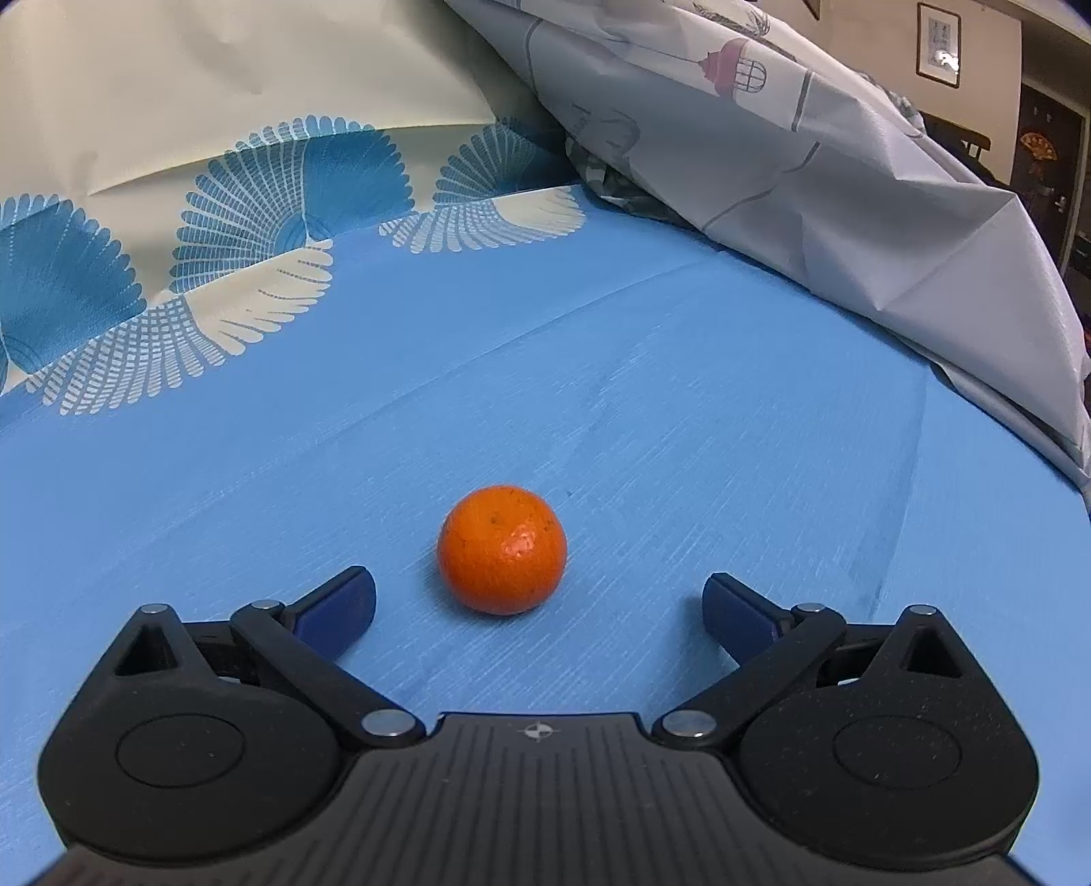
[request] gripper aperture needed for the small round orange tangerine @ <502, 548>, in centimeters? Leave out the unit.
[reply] 3.6
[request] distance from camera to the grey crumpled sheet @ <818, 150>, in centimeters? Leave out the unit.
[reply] 32.0
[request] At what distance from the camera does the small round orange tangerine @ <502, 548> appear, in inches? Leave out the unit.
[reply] 5.2
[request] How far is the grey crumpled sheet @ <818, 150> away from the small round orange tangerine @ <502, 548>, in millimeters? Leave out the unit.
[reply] 412
